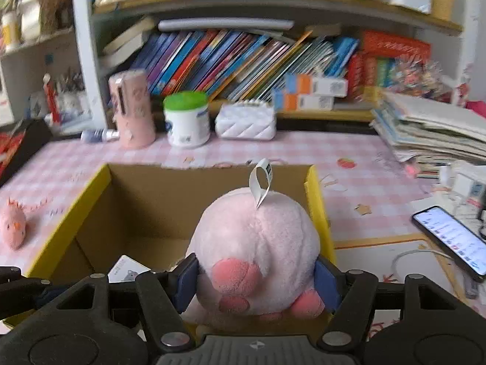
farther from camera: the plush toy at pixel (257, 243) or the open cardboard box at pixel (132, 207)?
open cardboard box
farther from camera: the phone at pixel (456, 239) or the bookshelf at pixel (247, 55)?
bookshelf
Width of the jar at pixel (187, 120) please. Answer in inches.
3.6
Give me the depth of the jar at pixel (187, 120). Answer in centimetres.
52.8
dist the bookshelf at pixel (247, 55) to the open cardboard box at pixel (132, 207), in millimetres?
477
